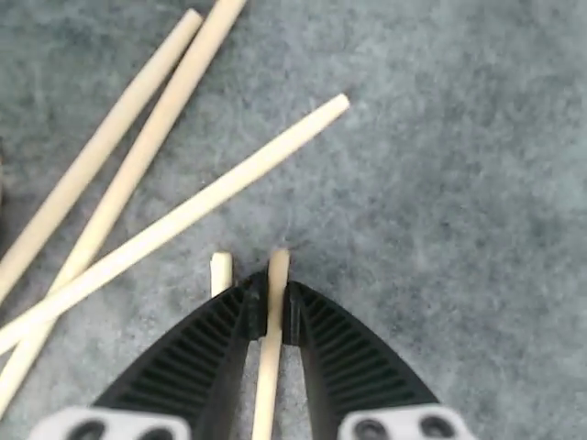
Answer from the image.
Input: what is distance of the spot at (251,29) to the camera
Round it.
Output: 0.11 metres.
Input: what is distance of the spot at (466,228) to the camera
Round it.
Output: 0.12 metres.
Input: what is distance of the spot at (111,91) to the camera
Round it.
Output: 0.11 metres.
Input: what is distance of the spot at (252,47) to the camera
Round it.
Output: 0.11 metres.
